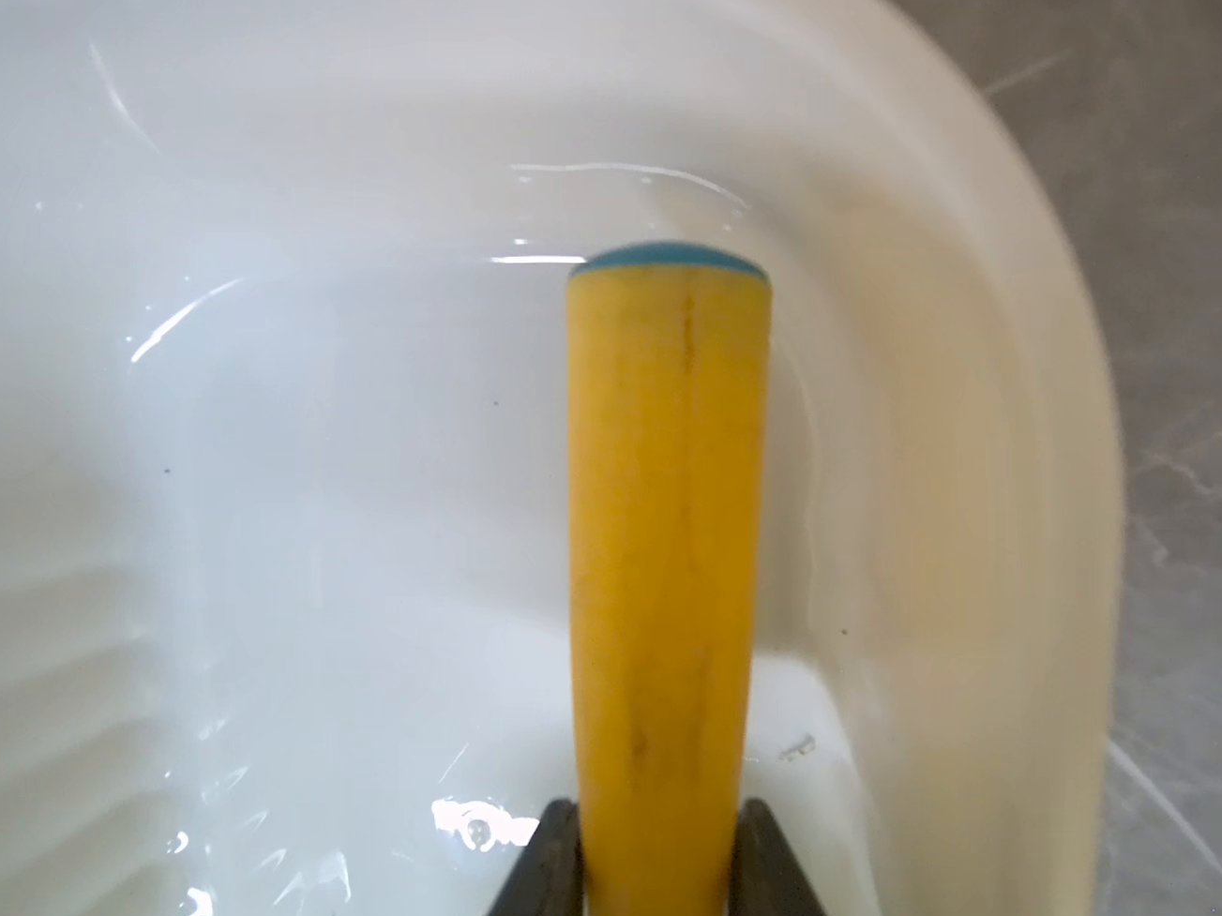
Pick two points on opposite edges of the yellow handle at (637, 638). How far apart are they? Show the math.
Physical size ≈ 2.2 cm
Edges: (572, 638), (751, 638)
Size in pixels = 751 - 572 = 179 px
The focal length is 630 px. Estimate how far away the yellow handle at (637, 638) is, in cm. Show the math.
Depth = focal length * physical size / size in pixels = 630 * 2.2 / 179 = 7.7 cm
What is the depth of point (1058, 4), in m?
0.103
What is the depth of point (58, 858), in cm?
11.6
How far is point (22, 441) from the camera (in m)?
0.107
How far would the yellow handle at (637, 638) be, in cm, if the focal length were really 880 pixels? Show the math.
Depth = focal length * physical size / size in pixels = 880 * 2.2 / 179 = 10.8 cm
